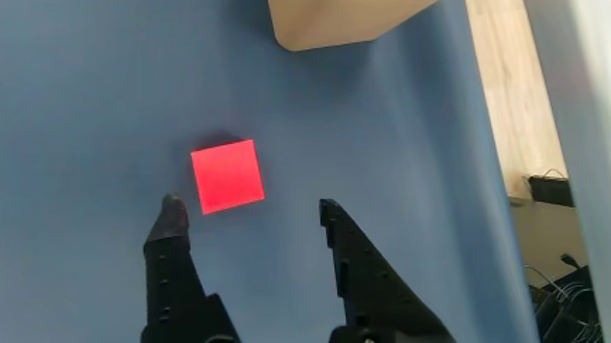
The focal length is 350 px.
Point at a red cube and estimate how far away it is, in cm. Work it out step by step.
Position in the image: (223, 164)
Opposite edges: (196, 183), (258, 170)
Span in the image = sqrt((258 - 196)^2 + (183 - 170)^2) = 63 px
True span ≈ 3.4 cm
Distance = focal length * true span / span in the image = 350 * 3.4 / 63 = 18.9 cm
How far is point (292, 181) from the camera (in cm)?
21.6
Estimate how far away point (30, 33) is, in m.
0.18
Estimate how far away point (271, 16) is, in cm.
21.5
